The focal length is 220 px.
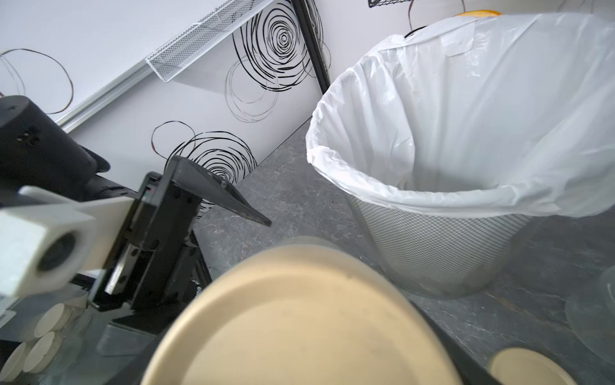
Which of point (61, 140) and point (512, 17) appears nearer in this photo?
point (61, 140)

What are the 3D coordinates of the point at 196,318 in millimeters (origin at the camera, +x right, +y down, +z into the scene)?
(-25, 28, 51)

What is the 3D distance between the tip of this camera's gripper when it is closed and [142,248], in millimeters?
131

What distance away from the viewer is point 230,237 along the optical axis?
61.8 cm

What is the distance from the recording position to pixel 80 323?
24.50 inches

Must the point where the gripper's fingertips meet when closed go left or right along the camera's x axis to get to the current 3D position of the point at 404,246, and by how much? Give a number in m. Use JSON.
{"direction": "right", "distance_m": 0.117}

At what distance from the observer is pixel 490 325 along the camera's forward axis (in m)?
0.306

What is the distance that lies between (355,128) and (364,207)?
0.139 metres

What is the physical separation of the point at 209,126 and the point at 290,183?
0.327 metres

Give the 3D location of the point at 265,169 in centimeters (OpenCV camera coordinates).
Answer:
(-12.4, -7.2, 74.8)

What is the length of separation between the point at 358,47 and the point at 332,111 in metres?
0.527

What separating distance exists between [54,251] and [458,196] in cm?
22.2

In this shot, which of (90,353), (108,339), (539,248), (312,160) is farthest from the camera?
(90,353)

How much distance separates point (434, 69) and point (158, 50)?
23.79 inches

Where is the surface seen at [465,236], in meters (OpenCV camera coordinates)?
(0.144, 0.036, 0.187)

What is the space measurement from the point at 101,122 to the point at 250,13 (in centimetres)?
47.6

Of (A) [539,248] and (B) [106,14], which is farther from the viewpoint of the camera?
(B) [106,14]

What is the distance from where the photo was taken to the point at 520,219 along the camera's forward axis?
167 mm

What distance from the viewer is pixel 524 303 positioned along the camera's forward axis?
30.5 cm

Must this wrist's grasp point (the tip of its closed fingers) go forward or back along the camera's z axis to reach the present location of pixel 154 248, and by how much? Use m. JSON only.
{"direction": "forward", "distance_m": 0.070}

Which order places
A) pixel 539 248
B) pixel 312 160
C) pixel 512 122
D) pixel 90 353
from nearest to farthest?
pixel 312 160
pixel 512 122
pixel 539 248
pixel 90 353

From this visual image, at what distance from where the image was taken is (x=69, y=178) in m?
0.170

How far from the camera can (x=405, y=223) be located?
0.662 ft

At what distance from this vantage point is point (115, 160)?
599mm

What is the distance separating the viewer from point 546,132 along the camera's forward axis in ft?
0.715

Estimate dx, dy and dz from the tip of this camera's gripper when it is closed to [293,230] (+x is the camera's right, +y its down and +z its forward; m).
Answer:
(-0.020, 0.041, 0.450)

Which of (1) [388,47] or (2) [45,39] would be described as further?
(2) [45,39]
